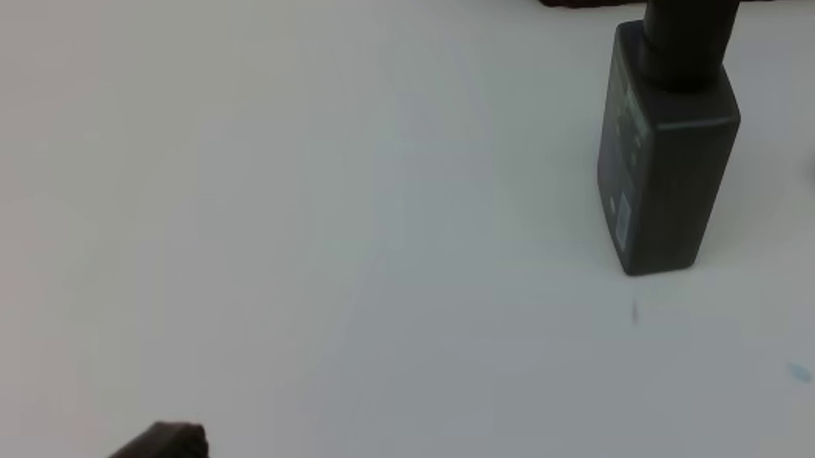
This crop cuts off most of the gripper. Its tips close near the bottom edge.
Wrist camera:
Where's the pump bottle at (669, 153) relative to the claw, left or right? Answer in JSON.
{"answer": "right"}

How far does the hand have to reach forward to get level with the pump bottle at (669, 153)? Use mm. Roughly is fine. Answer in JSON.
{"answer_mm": 224}

